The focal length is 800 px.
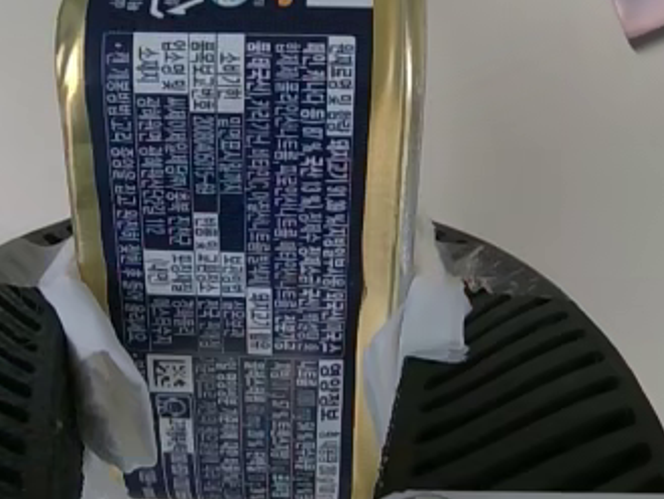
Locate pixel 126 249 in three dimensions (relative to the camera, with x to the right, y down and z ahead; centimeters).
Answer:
(-2.7, 0.0, 10.2)

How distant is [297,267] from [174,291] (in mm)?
17

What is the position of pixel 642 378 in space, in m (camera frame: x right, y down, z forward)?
(0.106, 0.044, 0.274)

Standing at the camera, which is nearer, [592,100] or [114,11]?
[114,11]

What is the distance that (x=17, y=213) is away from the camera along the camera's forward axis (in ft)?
0.852

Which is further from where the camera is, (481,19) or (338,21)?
(481,19)

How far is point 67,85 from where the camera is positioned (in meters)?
0.095

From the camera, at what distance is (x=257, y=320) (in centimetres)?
10.5

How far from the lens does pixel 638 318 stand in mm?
269

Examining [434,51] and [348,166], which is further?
[434,51]

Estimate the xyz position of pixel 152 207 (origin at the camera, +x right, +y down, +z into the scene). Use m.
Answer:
(-0.023, -0.005, 0.100)

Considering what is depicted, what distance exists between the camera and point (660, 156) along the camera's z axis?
10.24 inches

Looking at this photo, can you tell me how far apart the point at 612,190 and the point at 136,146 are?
0.201 m

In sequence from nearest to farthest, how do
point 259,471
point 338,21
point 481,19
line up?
point 338,21
point 259,471
point 481,19

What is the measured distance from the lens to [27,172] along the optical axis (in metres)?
0.258

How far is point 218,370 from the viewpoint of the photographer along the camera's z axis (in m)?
0.108

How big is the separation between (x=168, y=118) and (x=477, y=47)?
177 mm

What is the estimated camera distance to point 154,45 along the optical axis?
9.3cm

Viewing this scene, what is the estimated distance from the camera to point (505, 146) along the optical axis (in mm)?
259

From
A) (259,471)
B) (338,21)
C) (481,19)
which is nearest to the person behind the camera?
(338,21)

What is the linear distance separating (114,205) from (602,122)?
0.198 meters

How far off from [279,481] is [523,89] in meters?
0.178

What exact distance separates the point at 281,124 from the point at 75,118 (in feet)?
0.083
